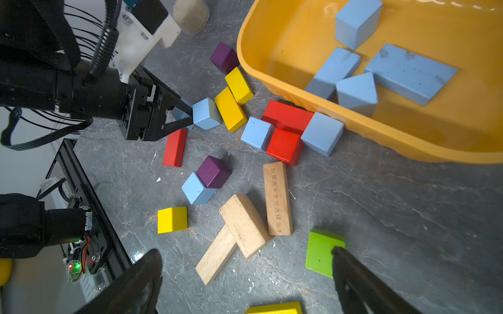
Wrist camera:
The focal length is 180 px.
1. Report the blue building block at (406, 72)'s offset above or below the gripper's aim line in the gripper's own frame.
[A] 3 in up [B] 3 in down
[A]
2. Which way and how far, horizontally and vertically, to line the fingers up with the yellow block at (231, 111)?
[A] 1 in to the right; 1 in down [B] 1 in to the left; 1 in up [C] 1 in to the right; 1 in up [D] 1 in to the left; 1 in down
[B]
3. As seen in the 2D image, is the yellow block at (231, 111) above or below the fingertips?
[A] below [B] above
[B]
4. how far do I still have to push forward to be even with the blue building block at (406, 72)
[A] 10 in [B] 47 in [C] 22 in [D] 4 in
[D]
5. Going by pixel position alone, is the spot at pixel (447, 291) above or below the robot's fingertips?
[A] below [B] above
[A]
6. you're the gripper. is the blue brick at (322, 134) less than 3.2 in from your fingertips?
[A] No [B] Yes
[A]
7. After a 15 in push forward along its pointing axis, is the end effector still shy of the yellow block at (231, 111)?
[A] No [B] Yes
[A]
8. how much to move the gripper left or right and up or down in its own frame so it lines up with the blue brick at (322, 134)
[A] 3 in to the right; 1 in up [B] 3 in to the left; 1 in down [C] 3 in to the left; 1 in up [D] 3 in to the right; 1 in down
[A]
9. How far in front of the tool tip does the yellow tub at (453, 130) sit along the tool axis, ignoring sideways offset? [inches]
3 in.
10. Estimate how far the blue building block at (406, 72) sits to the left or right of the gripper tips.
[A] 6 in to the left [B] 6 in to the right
[B]
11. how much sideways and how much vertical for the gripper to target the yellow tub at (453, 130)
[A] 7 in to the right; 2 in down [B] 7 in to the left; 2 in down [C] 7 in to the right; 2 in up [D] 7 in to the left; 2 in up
[C]
